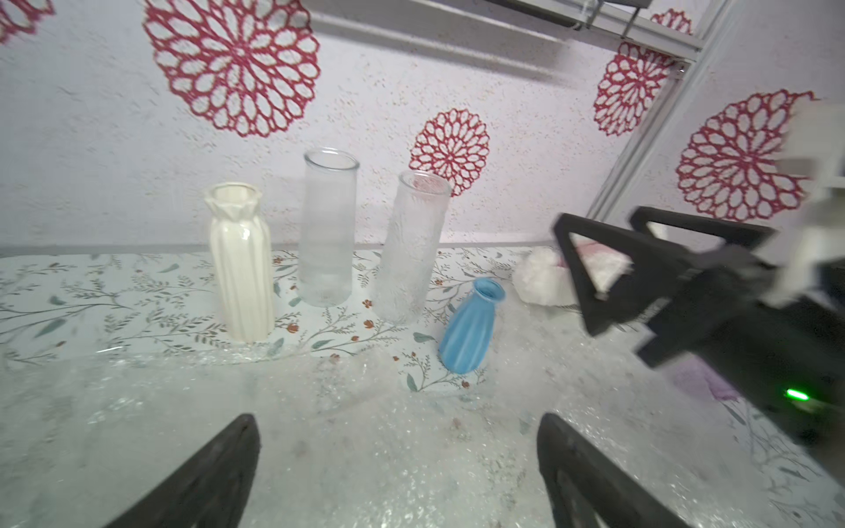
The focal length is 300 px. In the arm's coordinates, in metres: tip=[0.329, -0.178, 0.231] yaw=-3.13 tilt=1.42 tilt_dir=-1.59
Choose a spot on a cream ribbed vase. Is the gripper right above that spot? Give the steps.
Cream ribbed vase: pixel (242, 270)
Where the gripper would land: below the picture
Error right in the picture ~ -0.141 m
Error up in the picture ~ 0.193 m
Picture right, in the arm's axes = (cos(yaw), sin(yaw)) = (cos(-3.13), sin(-3.13)) = (-1.000, -0.012)
Picture up, in the arm's axes = (-sin(yaw), cos(yaw)) = (0.012, -1.000)
Move = error right * picture right + error up * picture up = -0.141 * (-1.000, -0.012) + 0.193 * (0.012, -1.000) = (0.143, -0.191) m
Goal = tip + move = (0.329, -0.178) + (0.143, -0.191) = (0.472, -0.369) m
Length of the move = sqrt(0.143**2 + (-0.191)**2) = 0.239 m
Lined up (within 0.02 m)? 0.239 >= 0.02, so no
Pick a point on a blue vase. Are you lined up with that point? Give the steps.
Blue vase: pixel (470, 333)
Where the gripper would land: below the picture
Error right in the picture ~ 0.117 m
Error up in the picture ~ 0.194 m
Picture right, in the arm's axes = (cos(yaw), sin(yaw)) = (cos(-3.13), sin(-3.13)) = (-1.000, -0.012)
Picture up, in the arm's axes = (-sin(yaw), cos(yaw)) = (0.012, -1.000)
Move = error right * picture right + error up * picture up = 0.117 * (-1.000, -0.012) + 0.194 * (0.012, -1.000) = (-0.115, -0.195) m
Goal = tip + move = (0.329, -0.178) + (-0.115, -0.195) = (0.214, -0.373) m
Length of the move = sqrt((-0.115)**2 + (-0.195)**2) = 0.226 m
Lined up (within 0.02 m)? 0.226 >= 0.02, so no
